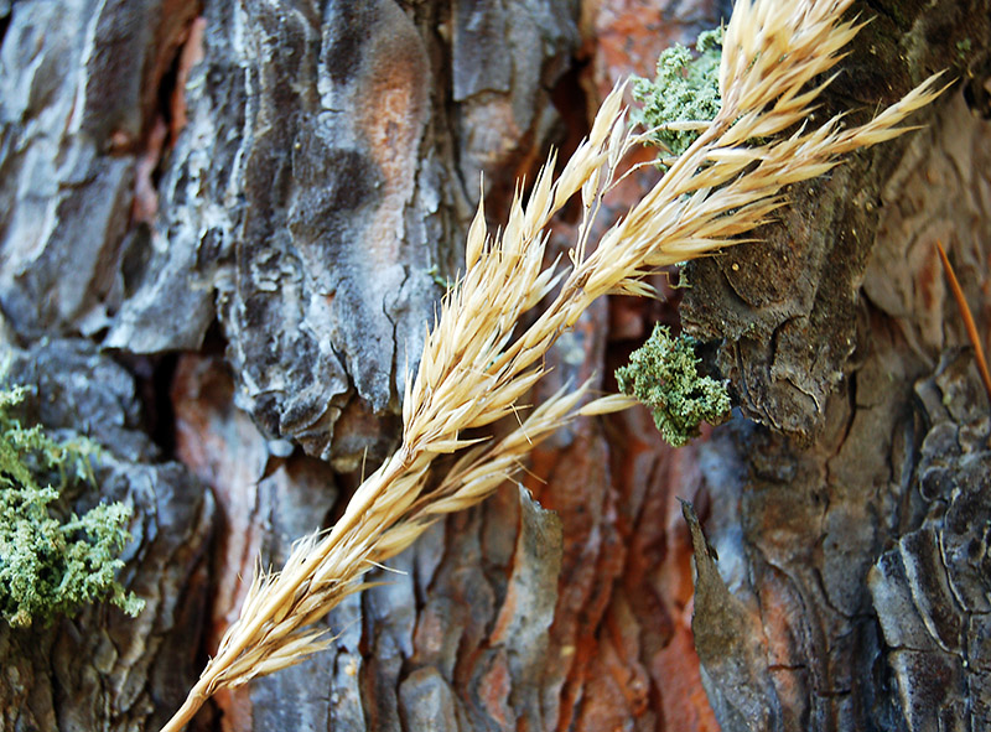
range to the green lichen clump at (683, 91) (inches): 5.6
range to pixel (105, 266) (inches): 6.7
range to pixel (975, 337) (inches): 6.4
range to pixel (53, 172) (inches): 6.7
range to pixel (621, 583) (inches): 6.4
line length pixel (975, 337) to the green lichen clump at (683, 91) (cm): 6.6
